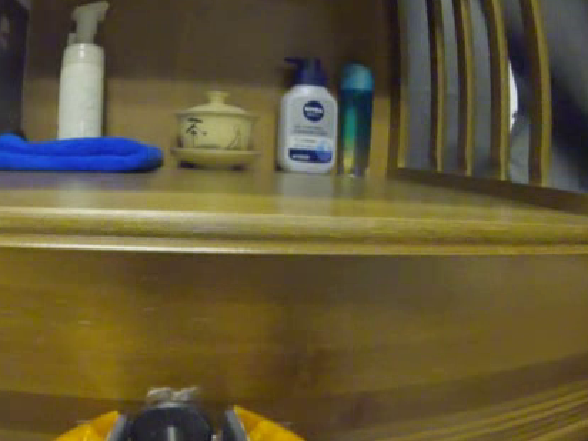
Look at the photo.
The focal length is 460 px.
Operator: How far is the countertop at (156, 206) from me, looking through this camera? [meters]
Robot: 0.16 m
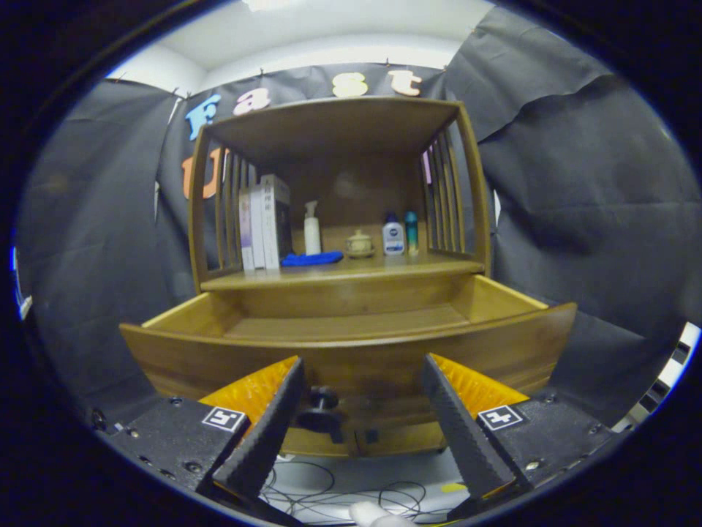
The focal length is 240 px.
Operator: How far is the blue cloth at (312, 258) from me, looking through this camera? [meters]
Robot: 0.58 m
